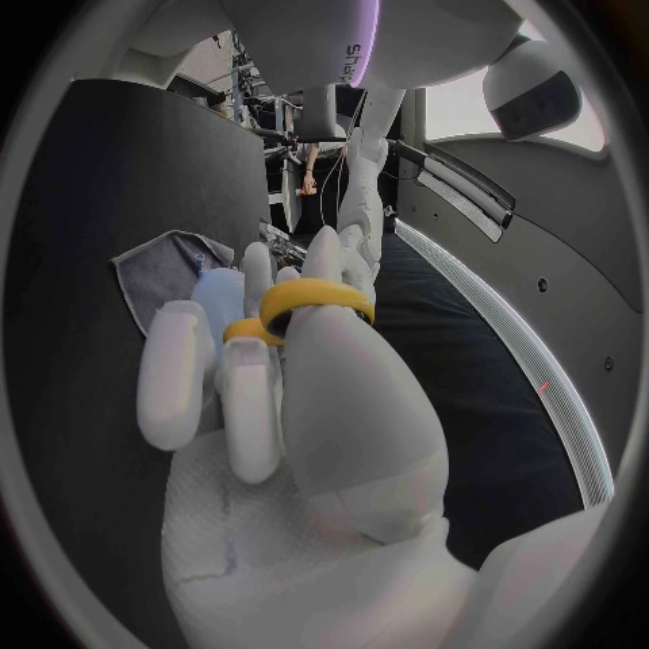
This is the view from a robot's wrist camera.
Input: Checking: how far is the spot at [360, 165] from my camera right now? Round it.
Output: 16 in
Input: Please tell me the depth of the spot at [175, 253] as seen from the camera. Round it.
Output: 9 in
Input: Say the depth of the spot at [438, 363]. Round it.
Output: 39 in
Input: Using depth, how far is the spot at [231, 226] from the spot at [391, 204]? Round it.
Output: 116 in
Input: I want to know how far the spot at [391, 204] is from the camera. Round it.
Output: 103 in
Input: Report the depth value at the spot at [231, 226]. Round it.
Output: 16 in
